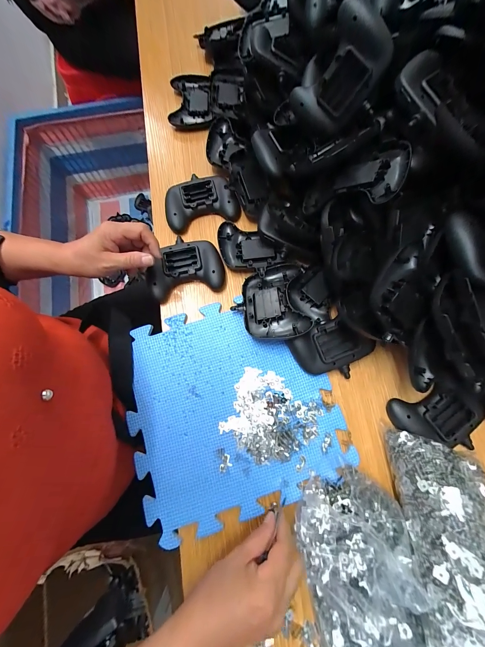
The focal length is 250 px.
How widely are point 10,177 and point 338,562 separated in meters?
1.409

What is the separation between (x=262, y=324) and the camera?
0.360 m

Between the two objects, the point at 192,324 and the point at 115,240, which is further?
the point at 192,324

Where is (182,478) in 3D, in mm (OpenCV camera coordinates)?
(-78, 204, 334)

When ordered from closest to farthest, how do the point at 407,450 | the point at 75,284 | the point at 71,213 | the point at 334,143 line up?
the point at 407,450, the point at 334,143, the point at 75,284, the point at 71,213

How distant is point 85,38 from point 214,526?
130.9cm

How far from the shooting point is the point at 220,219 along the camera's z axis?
433 mm

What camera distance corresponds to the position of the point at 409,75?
298mm

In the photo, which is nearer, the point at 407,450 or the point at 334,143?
the point at 407,450

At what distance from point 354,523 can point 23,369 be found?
0.359 m

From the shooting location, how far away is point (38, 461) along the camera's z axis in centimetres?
19.6

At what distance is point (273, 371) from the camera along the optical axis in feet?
1.192

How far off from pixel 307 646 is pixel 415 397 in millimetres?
324

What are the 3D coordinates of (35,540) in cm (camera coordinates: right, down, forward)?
(-15.5, 16.3, 19.1)

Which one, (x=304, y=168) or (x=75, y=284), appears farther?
(x=75, y=284)

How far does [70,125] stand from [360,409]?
1.290m

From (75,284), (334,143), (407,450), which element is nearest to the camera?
(407,450)

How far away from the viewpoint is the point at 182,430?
34.6cm

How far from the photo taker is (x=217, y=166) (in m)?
0.438

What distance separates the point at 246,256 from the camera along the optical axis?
404 millimetres

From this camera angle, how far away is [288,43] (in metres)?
0.445

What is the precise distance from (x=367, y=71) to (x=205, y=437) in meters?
0.509

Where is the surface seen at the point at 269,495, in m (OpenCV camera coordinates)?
(0.034, 0.221, 0.326)
